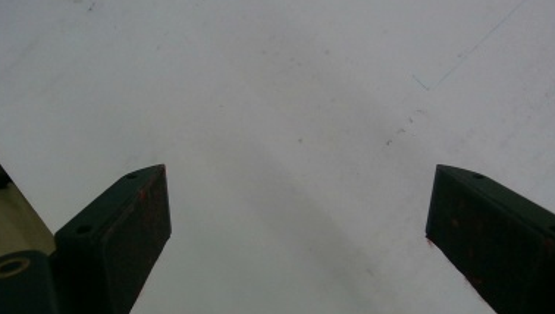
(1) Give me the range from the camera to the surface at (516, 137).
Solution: 22 cm
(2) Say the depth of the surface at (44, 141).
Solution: 24 cm
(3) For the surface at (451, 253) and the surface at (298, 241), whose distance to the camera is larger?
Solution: the surface at (298, 241)
